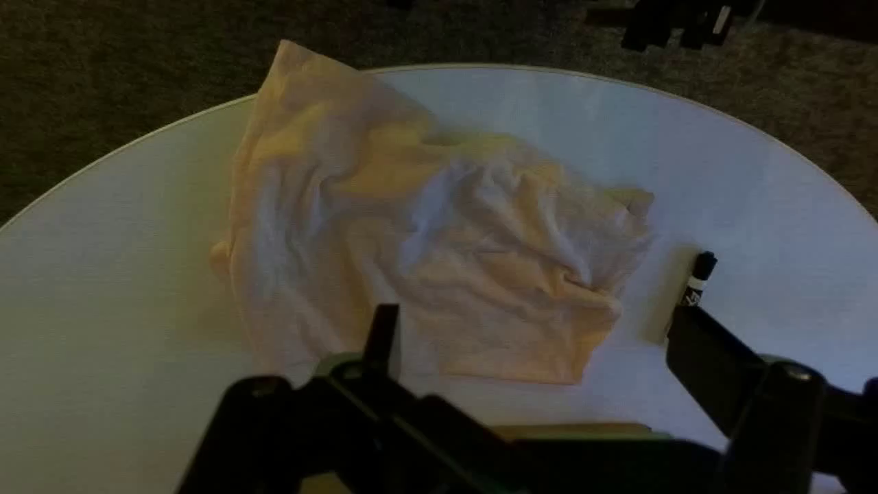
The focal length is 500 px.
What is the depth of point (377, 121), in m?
0.430
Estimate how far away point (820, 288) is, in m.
0.553
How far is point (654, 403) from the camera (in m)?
0.601
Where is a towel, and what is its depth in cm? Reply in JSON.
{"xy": [407, 211], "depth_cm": 46.3}
